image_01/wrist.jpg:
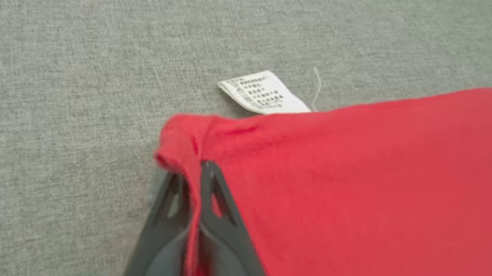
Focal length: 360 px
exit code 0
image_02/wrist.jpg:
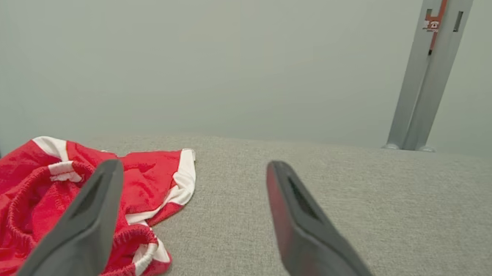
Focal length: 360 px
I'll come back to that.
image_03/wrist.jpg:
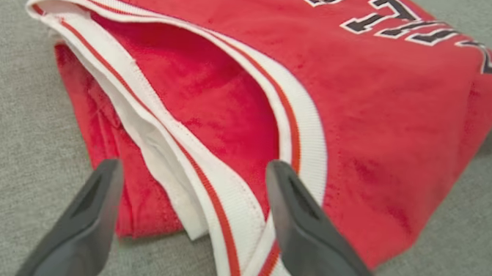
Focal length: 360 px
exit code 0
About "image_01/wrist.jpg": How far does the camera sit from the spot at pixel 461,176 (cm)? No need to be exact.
17
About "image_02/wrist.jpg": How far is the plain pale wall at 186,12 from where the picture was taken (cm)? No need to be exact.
71
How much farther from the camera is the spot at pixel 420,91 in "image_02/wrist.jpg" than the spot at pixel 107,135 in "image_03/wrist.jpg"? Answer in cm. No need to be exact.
61
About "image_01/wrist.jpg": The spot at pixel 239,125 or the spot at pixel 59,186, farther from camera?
spot at pixel 239,125
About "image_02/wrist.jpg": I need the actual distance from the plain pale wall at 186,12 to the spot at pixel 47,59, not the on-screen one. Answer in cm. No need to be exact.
34
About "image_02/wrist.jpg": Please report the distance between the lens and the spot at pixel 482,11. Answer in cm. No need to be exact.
69
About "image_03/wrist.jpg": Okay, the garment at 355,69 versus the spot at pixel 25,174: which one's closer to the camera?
spot at pixel 25,174
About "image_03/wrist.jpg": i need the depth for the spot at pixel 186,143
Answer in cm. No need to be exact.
15
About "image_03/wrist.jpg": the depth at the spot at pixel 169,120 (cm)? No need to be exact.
15
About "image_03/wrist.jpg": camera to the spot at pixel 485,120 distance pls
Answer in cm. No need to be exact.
18
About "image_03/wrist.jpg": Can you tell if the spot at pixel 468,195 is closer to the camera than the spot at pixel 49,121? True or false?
false
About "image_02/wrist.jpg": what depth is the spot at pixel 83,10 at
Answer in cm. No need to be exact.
71
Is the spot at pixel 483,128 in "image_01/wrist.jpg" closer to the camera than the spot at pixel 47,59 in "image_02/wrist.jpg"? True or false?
true
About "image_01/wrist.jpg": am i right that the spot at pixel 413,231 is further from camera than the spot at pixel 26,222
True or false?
true
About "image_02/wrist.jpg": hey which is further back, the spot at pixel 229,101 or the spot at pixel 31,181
spot at pixel 229,101
